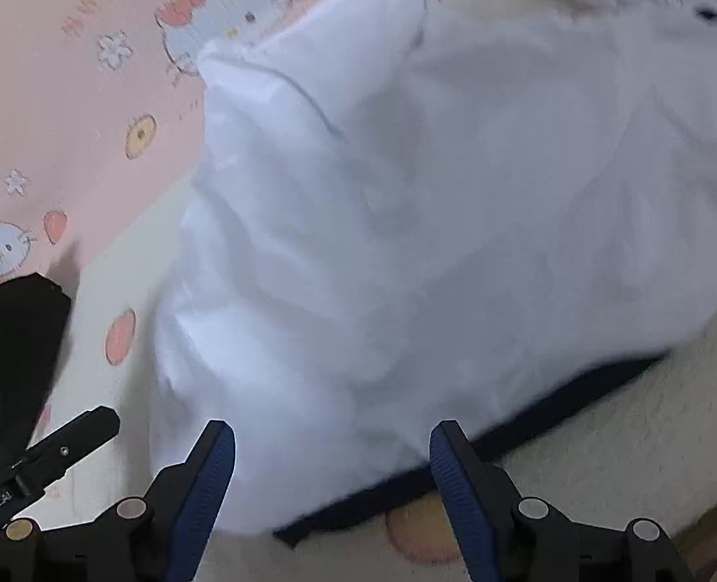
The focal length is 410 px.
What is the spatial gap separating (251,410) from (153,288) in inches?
7.41

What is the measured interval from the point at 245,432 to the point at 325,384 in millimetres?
52

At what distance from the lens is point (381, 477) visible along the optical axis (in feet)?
0.55

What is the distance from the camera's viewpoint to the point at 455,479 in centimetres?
8.9

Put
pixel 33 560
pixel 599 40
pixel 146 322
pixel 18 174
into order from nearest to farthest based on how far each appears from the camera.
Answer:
1. pixel 33 560
2. pixel 599 40
3. pixel 146 322
4. pixel 18 174

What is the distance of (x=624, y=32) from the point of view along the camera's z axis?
15.6 centimetres

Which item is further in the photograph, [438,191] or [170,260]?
[170,260]

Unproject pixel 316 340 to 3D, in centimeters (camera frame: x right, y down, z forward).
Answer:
(-2.0, 2.4, 19.4)

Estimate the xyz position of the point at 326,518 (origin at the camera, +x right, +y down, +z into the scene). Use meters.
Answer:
(-0.014, 0.109, 0.173)

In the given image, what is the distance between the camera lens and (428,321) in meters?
0.18

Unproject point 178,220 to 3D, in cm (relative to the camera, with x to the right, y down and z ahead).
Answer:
(-15.9, -6.5, 33.4)

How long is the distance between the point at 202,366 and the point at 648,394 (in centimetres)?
22.4

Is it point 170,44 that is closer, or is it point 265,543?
point 265,543

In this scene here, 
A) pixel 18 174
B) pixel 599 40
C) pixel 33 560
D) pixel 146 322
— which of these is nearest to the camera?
pixel 33 560

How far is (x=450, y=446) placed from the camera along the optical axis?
3.73 inches

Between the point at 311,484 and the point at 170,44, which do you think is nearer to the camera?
the point at 311,484

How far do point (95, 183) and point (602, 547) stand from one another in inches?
27.39

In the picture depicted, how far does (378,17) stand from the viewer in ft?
0.96

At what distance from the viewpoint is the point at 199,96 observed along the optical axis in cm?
44.2

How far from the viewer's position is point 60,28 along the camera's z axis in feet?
1.16

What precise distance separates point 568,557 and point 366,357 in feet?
0.43

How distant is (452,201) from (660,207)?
99 mm

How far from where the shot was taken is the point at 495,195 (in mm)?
177
